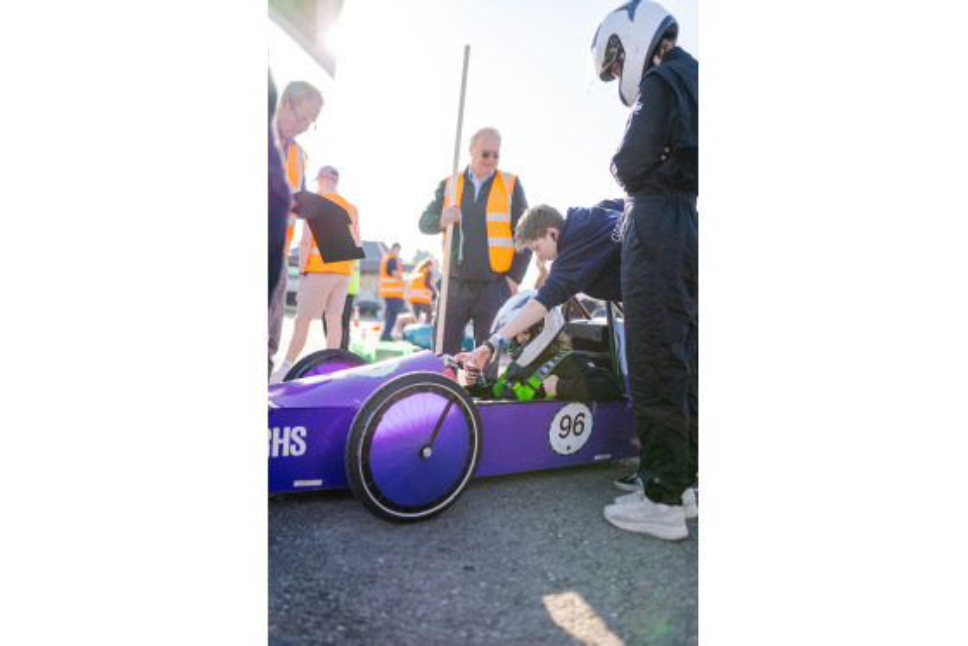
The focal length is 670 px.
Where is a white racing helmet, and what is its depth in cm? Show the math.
Location: (536, 329)
Opposite edges: (510, 297), (541, 351)
Size in the image = √((541 - 510)² + (351 - 297)²) = 62 px
Actual size ≈ 27.6 cm
Distance from the camera = focal length × actual size / size in the image = 670 × 27.6 / 62 = 298.3 cm
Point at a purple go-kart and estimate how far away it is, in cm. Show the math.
Location: (434, 427)
Opposite edges: (272, 441), (628, 410)
Size in the image = √((628 - 272)² + (441 - 410)²) = 357 px
Actual size ≈ 119.5 cm
Distance from the camera = focal length × actual size / size in the image = 670 × 119.5 / 357 = 224.3 cm
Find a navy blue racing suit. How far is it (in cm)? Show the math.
Location: (661, 272)
Opposite edges: (668, 54), (668, 503)
Size in the image = 503 - 54 = 449 px
Actual size ≈ 142.9 cm
Distance from the camera = focal length × actual size / size in the image = 670 × 142.9 / 449 = 213.2 cm
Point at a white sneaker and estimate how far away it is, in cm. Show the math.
Location: (649, 519)
Opposite edges: (605, 510), (685, 525)
Size in the image = √((685 - 605)² + (525 - 510)²) = 81 px
Actual size ≈ 26.1 cm
Distance from the camera = focal length × actual size / size in the image = 670 × 26.1 / 81 = 215.9 cm
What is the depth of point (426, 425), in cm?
218.5
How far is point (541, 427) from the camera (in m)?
2.594
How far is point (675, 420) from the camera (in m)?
2.165
